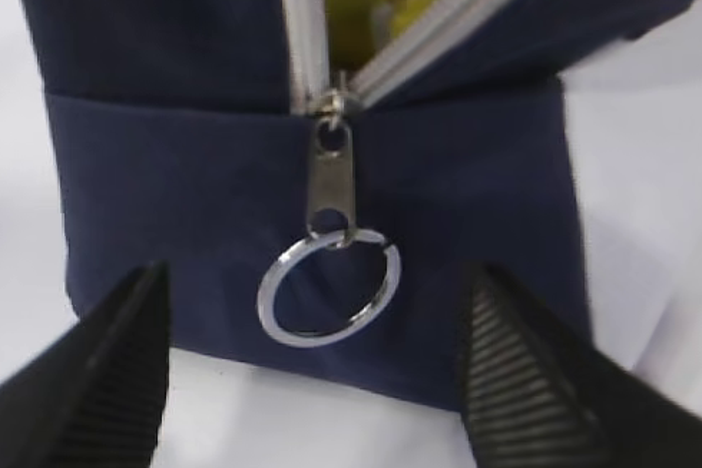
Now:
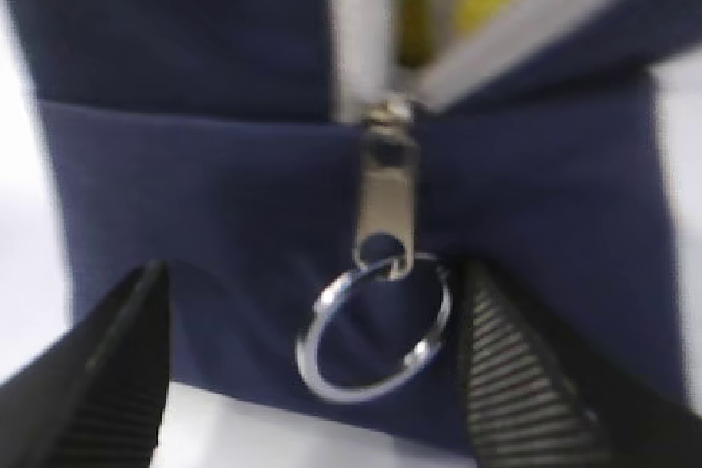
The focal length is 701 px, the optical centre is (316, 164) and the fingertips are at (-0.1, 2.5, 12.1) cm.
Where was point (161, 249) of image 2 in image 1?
[149, 224]
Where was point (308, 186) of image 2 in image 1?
[270, 164]
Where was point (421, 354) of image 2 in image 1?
[366, 312]
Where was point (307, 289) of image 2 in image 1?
[271, 251]
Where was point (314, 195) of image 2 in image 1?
[275, 171]
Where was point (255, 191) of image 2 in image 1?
[227, 168]
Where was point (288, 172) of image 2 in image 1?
[253, 152]
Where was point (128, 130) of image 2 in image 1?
[122, 117]
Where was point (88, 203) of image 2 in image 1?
[88, 183]
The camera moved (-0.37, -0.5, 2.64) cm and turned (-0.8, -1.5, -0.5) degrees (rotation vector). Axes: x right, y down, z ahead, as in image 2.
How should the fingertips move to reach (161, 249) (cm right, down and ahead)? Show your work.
In image 1: (149, 224)
Lens distortion: small
With the camera's turn undone = (149, 224) rotated by (0.8, 1.5, 0.5) degrees = (168, 212)
Disparity in y = 212 − 249 = -37 px
Pixels from centre = 212 − 164 = 48 px
Depth = (focal length × move down − pixels from centre × move ahead) ÷ disparity = (701 × (-0.5) − 48 × 2.64) ÷ (-37) = (-350.5 − 126.72) ÷ (-37) = -477.22 ÷ (-37) = 12.9 cm
Right of the camera = (x − centre x) × depth ÷ focal length = (161 − 316) × 12.9 ÷ 701 = -2.9 cm
Down from the camera = (y − centre y) × depth ÷ focal length = (249 − 164) × 12.9 ÷ 701 = 1.6 cm
From the fingertips = (right, down, depth) − fingertips = (-2.9, 1.6, 12.9) − (-0.1, 2.5, 12.1) = (-2.8, -0.9, 0.8) cm
Between the fingers? maybe
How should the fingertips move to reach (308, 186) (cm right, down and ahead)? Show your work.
In image 1: (270, 164)
Lens distortion: small
With the camera's turn undone = (270, 164) rotated by (0.8, 1.5, 0.5) degrees = (288, 154)
Disparity in y = 154 − 186 = -32 px
Pixels from centre = 154 − 164 = -10 px
Depth = (focal length × move down − pixels from centre × move ahead) ÷ disparity = (701 × (-0.5) − (-10) × 2.64) ÷ (-32) = (-350.5 − (-26.4)) ÷ (-32) = -324.1 ÷ (-32) = 10.1 cm
Right of the camera = (x − centre x) × depth ÷ focal length = (308 − 316) × 10.1 ÷ 701 = -0.1 cm
Down from the camera = (y − centre y) × depth ÷ focal length = (186 − 164) × 10.1 ÷ 701 = 0.3 cm
From the fingertips = (right, down, depth) − fingertips = (-0.1, 0.3, 10.1) − (-0.1, 2.5, 12.1) = (0.0, -2.2, -2.0) cm
Between the fingers? no
